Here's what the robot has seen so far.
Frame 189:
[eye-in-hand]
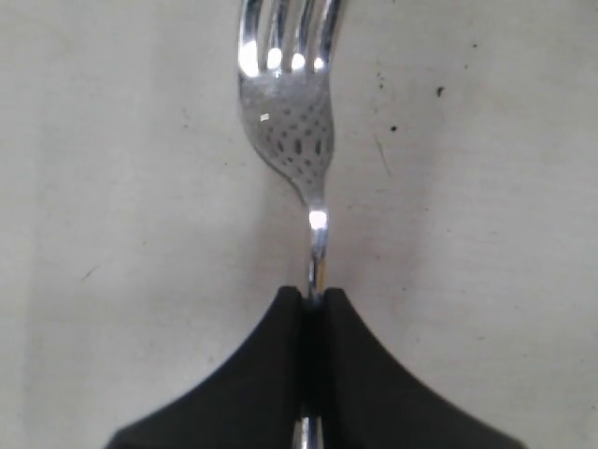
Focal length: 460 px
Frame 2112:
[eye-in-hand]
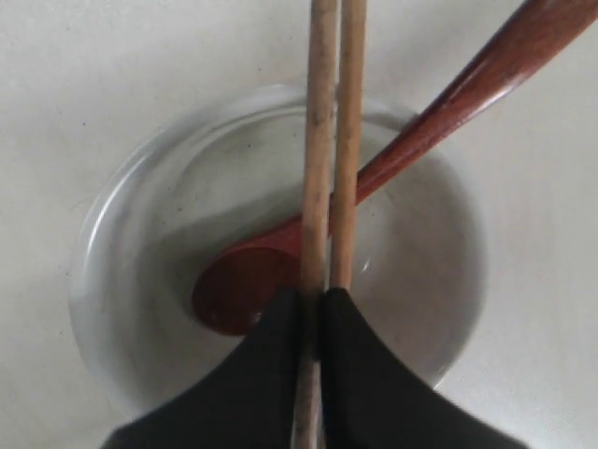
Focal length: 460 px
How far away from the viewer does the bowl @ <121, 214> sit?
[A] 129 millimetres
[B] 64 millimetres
A
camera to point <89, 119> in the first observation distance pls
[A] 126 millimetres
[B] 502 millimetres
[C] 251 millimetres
A
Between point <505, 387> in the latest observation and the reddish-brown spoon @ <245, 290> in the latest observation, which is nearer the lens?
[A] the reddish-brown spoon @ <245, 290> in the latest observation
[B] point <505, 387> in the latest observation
A
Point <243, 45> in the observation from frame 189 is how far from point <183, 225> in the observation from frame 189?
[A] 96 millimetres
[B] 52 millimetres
B
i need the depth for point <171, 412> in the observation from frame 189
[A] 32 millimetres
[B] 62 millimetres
B
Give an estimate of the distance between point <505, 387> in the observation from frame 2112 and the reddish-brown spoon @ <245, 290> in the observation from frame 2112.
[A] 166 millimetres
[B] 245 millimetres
A
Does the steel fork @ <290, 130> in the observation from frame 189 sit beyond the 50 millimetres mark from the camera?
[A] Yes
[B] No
A
